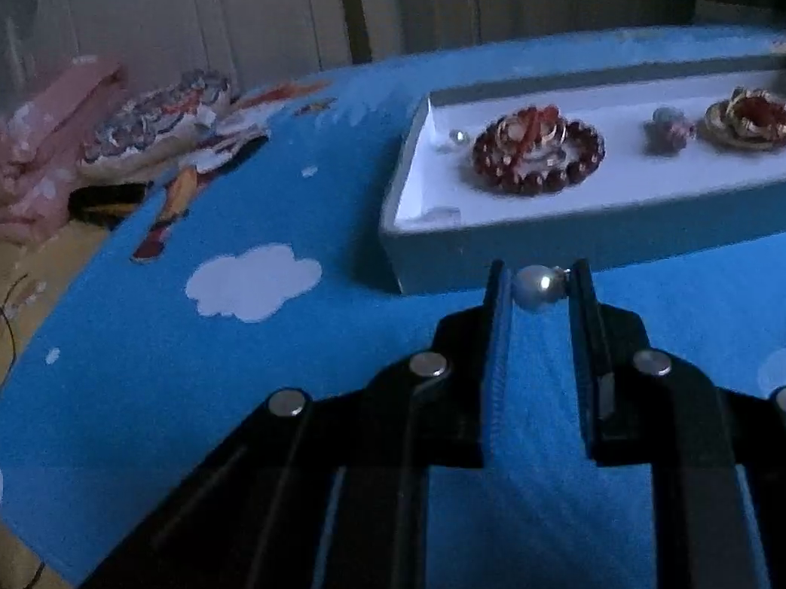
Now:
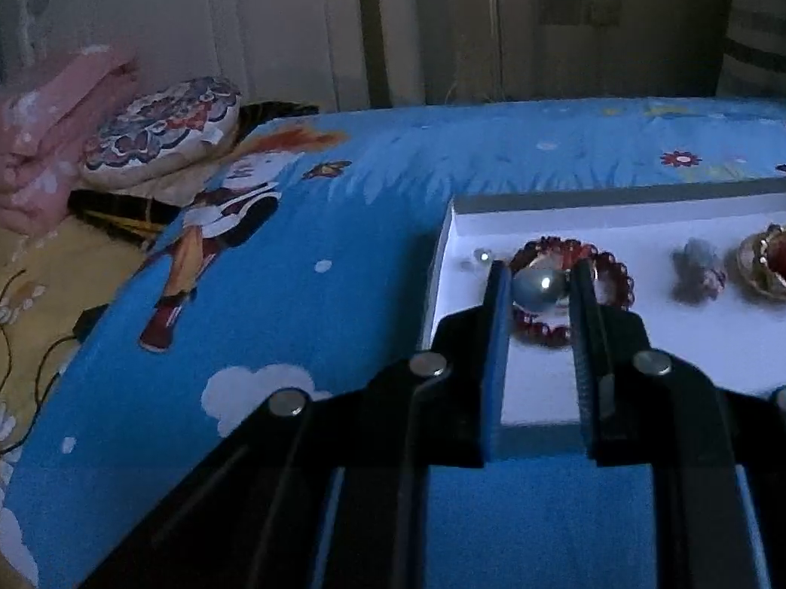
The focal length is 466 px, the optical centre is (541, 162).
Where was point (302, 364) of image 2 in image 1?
[285, 242]
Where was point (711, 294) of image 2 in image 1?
[679, 142]
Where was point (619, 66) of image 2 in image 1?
[596, 24]
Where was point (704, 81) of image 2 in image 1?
hidden
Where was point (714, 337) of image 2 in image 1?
[685, 176]
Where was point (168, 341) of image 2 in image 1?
[160, 251]
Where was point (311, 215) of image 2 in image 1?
[299, 140]
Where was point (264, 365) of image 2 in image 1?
[248, 249]
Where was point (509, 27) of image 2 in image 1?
out of view
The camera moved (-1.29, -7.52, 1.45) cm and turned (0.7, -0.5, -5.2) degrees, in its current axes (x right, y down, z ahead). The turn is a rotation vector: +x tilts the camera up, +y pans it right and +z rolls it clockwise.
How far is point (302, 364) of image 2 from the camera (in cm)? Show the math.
In image 1: (285, 242)
Lens distortion: too large to triangulate
Depth ≈ 21.1 cm
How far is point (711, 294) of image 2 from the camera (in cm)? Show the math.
In image 1: (679, 142)
Lens distortion: too large to triangulate
Depth ≈ 24.2 cm
